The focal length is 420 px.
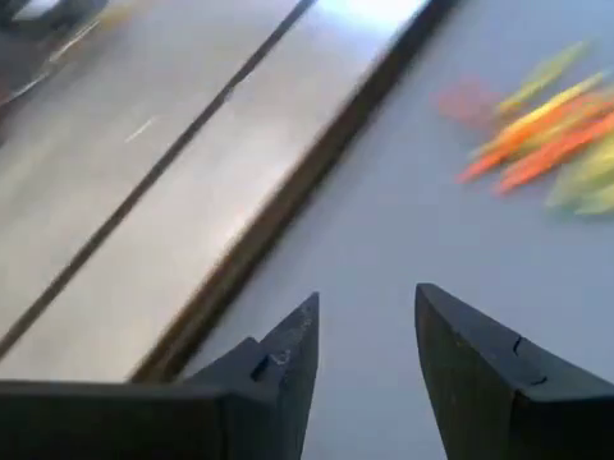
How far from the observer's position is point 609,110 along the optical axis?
10.54 inches

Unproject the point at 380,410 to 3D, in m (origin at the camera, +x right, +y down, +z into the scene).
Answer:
(0.041, 0.100, 0.226)

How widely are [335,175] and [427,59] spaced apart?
13.6 centimetres

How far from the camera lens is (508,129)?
28.3 cm

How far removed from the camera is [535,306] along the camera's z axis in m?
0.23

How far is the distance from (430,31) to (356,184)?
165 mm

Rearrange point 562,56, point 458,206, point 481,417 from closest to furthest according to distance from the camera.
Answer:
point 481,417
point 458,206
point 562,56

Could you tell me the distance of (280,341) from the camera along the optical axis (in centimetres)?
7.4

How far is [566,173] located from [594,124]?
3.8 cm

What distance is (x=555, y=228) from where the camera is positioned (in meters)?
0.25

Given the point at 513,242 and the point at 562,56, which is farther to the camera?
the point at 562,56

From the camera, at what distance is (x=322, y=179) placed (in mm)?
316

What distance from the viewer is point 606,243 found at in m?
0.23

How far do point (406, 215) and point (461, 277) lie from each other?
57 mm

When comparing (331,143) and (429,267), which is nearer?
(429,267)

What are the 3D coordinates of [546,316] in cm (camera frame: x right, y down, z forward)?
(13.3, 4.8, 22.4)

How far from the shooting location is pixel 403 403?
224mm

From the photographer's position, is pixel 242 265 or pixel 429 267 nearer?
pixel 429 267

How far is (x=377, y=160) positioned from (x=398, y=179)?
24mm

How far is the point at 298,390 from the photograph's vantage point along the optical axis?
0.244 ft

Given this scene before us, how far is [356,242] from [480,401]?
21.7cm

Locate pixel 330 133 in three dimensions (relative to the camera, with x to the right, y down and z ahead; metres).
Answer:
(0.018, -0.074, 0.316)

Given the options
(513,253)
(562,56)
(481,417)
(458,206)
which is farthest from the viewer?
(562,56)
